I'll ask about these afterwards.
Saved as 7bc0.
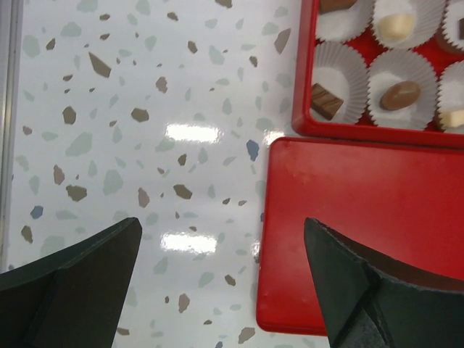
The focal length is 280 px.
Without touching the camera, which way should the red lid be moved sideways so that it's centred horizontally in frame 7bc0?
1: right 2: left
2
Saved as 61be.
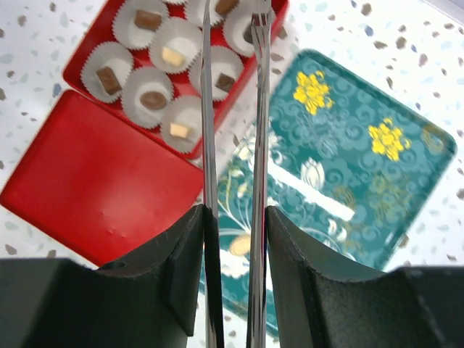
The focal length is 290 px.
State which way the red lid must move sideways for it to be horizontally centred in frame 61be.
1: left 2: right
2
